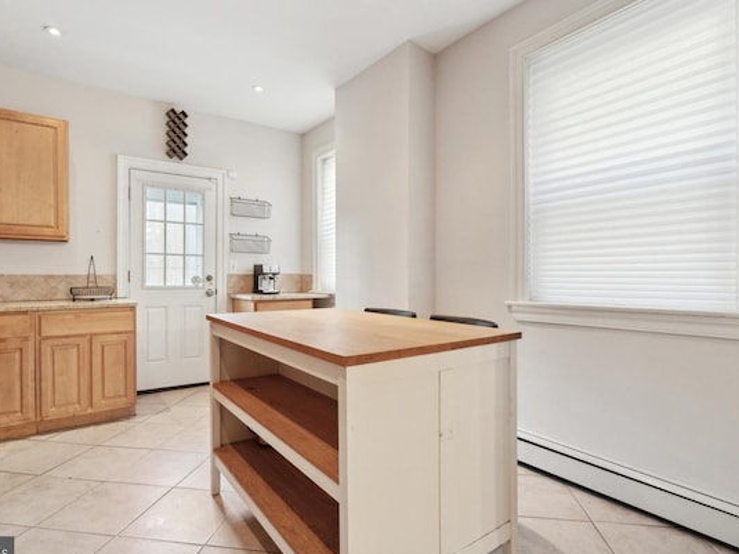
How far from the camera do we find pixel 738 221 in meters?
1.68

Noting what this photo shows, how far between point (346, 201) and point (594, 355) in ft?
7.42

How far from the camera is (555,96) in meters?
2.32

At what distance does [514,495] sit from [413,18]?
276cm

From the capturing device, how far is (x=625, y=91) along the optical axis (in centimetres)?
204

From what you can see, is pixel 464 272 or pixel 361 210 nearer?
pixel 464 272

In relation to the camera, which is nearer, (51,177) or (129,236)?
(51,177)

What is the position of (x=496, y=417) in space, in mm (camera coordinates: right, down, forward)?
(454, 505, 1451)

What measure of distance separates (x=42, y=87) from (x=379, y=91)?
9.21 feet

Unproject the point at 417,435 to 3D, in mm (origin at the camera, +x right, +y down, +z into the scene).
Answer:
(146, 482, 1224)

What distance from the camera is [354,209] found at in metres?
3.44

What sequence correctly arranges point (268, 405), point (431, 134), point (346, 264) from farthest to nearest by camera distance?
point (346, 264), point (431, 134), point (268, 405)

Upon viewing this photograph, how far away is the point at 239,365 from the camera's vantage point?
217 centimetres

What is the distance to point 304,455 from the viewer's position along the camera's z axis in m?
1.30

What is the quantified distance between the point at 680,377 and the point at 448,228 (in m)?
1.58

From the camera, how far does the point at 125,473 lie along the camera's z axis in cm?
227

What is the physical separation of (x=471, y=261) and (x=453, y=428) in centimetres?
162

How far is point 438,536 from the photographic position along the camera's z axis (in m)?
1.28

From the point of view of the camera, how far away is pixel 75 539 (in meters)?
1.69

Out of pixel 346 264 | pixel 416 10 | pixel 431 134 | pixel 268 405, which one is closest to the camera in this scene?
pixel 268 405

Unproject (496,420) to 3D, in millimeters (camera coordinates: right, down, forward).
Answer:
(454, 514, 1450)

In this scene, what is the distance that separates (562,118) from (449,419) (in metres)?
1.88

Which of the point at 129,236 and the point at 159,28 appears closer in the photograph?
the point at 159,28
